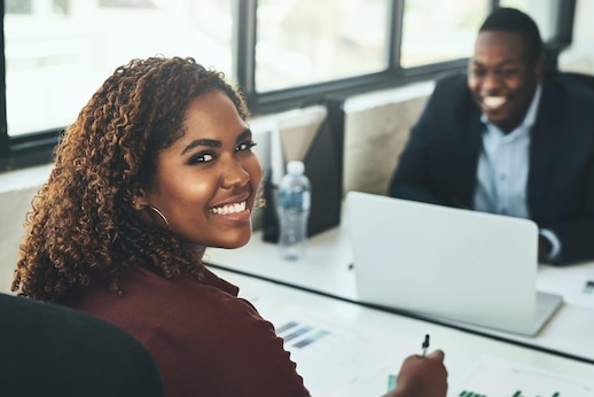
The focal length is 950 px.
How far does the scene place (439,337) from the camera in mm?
1781

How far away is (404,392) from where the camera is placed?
146cm

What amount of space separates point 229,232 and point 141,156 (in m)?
0.17

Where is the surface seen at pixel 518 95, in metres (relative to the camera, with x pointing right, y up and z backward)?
(0.56, 0.26, -2.39)

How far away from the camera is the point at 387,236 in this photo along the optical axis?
1.83 m

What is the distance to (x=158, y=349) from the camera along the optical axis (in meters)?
1.09

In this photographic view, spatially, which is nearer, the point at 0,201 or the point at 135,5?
the point at 0,201

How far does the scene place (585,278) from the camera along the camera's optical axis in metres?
2.11

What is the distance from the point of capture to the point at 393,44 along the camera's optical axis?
135 inches

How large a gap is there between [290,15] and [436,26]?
1052mm

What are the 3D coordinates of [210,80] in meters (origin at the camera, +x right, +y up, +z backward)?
(-0.12, 0.16, -1.29)

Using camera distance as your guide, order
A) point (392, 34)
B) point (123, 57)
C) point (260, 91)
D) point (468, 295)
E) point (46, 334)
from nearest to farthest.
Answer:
point (46, 334) → point (468, 295) → point (123, 57) → point (260, 91) → point (392, 34)

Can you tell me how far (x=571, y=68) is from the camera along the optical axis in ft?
15.0

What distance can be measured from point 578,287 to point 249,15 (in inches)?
47.7

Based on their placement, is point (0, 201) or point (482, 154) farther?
point (482, 154)

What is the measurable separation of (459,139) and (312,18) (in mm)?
752

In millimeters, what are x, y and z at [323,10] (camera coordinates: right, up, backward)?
(88, 614, -3100)

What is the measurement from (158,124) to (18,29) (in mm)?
923

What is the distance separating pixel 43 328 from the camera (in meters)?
0.87

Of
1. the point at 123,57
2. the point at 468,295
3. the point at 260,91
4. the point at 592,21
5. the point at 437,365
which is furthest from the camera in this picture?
the point at 592,21

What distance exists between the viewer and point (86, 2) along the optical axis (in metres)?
2.18

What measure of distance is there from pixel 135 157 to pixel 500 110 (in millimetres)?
1415

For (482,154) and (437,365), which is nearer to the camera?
(437,365)
